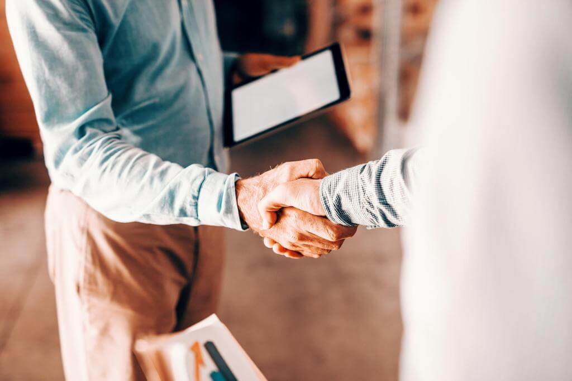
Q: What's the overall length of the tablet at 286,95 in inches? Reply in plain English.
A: Looks like 10.0 inches.
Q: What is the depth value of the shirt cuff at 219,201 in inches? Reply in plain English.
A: Depth: 31.8 inches.
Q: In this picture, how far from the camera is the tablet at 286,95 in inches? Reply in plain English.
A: Somewhere near 42.2 inches.
